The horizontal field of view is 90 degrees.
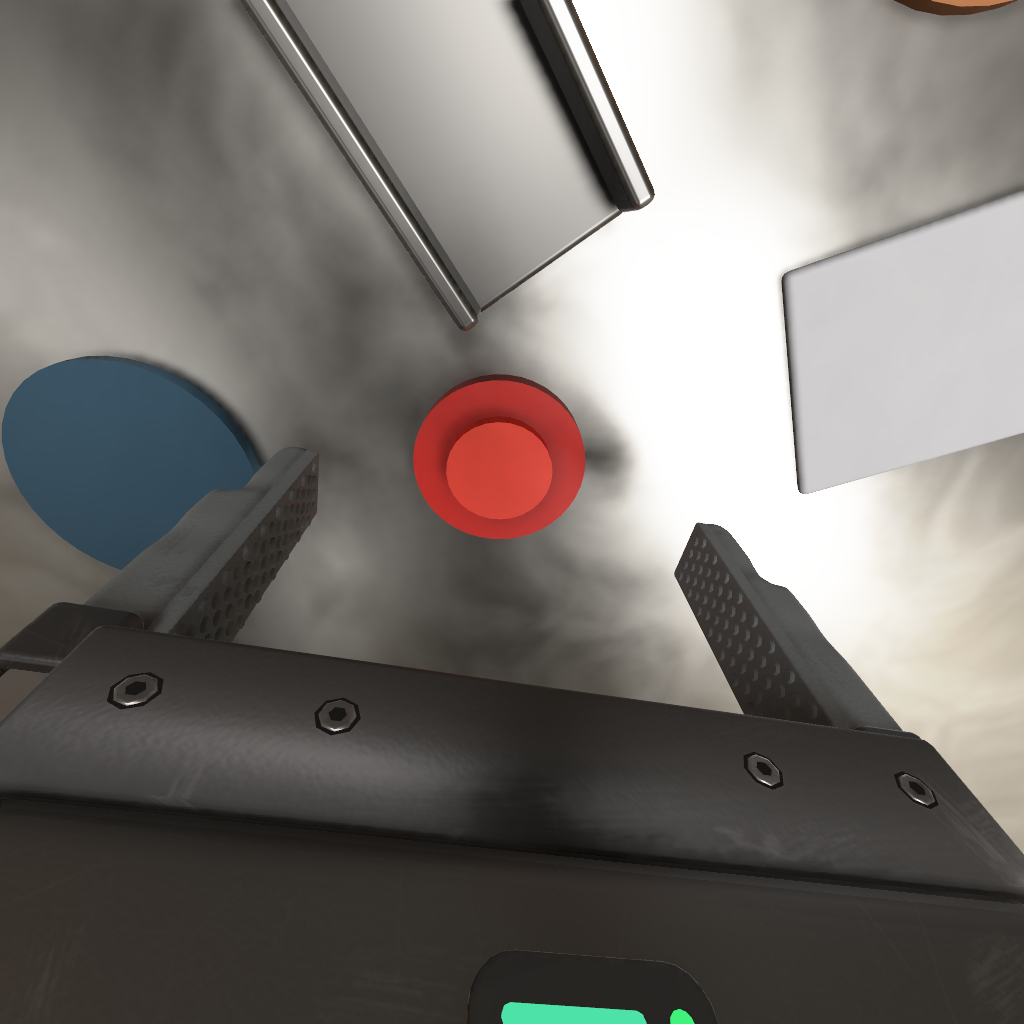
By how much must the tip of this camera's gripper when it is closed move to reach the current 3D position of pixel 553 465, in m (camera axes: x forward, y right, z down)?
(0.027, 0.015, -0.018)

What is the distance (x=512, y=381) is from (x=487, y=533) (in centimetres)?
5.8

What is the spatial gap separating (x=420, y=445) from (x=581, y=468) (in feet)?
0.18

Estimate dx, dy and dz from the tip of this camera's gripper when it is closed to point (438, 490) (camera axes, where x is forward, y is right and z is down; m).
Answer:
(0.031, -0.025, -0.009)

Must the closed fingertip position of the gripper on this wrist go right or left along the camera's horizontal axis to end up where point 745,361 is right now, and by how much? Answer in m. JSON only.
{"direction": "right", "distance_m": 0.079}

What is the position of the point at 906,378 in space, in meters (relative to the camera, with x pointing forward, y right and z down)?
(0.170, 0.130, -0.044)

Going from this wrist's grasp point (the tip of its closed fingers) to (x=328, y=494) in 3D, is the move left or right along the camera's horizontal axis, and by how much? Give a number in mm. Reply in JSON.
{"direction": "left", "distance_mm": 68}

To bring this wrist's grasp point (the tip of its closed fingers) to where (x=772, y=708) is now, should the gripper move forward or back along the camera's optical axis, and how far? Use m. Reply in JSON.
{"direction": "back", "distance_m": 0.047}

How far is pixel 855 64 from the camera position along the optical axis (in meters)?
0.14

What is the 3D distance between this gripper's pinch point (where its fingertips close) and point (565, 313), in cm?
6.8

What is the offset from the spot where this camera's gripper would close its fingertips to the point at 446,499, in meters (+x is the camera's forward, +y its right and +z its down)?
(0.033, -0.023, -0.006)

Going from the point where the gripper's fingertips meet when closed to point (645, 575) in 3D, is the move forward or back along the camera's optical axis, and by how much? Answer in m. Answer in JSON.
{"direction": "forward", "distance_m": 0.060}

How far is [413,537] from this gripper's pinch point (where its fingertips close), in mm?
63

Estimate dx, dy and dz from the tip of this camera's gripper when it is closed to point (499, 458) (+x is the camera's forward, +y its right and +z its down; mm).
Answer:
(19, -3, -19)

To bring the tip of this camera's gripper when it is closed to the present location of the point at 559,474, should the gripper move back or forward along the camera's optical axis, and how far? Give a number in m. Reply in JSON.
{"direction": "forward", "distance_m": 0.029}

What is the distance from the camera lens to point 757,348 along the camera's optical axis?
0.17 meters

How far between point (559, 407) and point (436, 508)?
0.06 m

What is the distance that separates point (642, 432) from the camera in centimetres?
18.3

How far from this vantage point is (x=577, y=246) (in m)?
0.15

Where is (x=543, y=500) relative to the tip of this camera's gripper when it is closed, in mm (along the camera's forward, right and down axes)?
(34, 12, -6)
